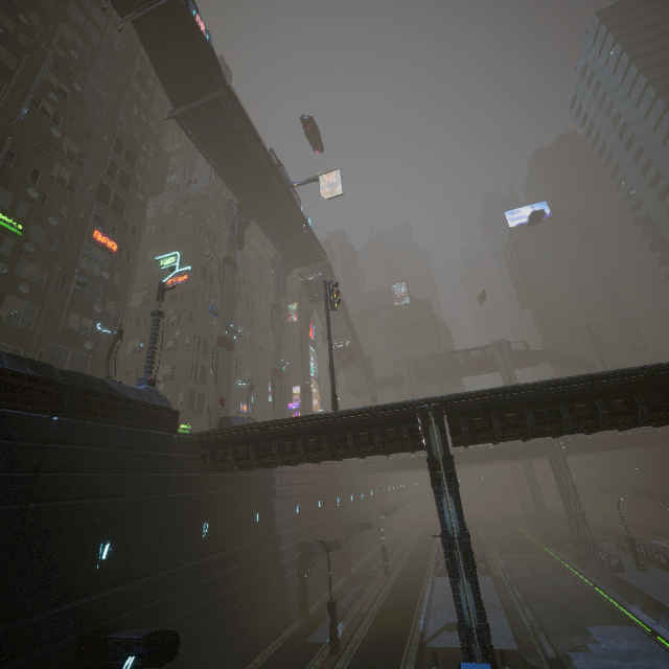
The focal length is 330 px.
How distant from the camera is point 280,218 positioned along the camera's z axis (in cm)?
3978

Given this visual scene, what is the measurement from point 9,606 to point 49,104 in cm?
3163

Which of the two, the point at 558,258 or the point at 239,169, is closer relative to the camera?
the point at 239,169

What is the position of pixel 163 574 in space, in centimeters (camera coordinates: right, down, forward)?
(-764, 1072, 1495)

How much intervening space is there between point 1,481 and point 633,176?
85270 millimetres

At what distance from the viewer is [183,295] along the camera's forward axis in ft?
124

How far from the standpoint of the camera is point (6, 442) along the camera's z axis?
10523mm

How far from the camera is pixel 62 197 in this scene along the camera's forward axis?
85.2ft

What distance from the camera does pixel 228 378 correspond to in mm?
30281

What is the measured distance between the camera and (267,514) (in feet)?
79.4

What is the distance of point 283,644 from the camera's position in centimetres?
2117

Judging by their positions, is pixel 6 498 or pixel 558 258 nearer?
pixel 6 498

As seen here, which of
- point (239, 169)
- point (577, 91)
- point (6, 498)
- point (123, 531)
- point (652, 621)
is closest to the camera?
point (6, 498)

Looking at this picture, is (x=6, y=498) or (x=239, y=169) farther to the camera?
(x=239, y=169)

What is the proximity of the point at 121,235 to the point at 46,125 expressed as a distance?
8445 millimetres

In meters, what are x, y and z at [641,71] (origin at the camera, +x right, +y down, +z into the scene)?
(48.73, -41.75, 53.12)

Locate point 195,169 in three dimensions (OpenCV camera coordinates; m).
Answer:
(-19.07, -22.67, 46.06)

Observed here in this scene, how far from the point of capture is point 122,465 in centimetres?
1409

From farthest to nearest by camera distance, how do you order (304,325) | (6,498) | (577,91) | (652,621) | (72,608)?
(577,91) → (304,325) → (652,621) → (72,608) → (6,498)

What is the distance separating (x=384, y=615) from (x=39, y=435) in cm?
2545

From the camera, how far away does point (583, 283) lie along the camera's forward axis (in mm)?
73062

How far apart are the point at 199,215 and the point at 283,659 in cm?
4304

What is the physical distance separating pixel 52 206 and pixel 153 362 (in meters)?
17.0
